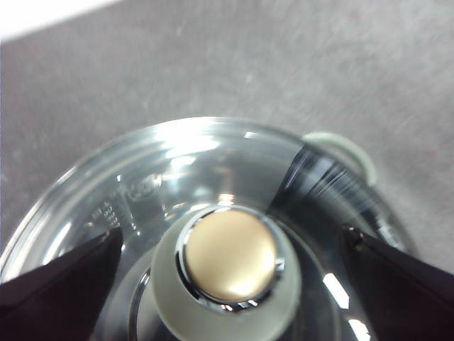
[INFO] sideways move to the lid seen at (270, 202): right: 3.1 centimeters
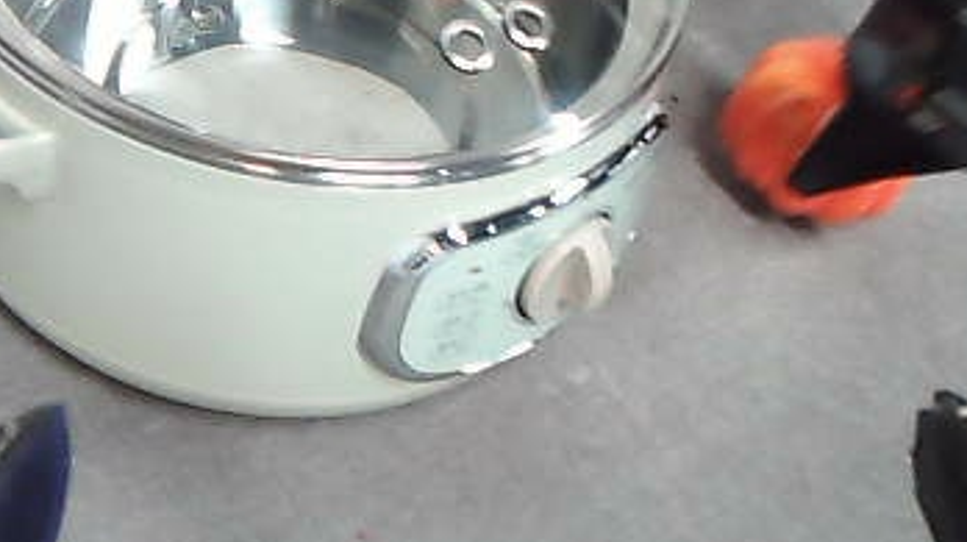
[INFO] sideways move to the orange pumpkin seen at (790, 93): right: 11.7 centimeters
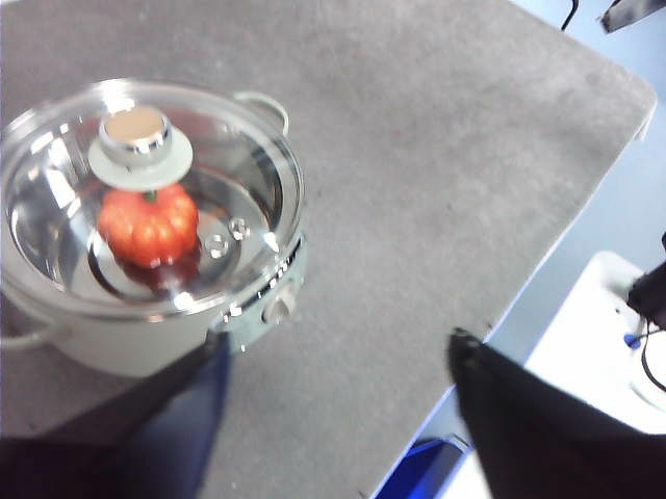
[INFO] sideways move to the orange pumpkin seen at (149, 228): left: 15.3 centimeters
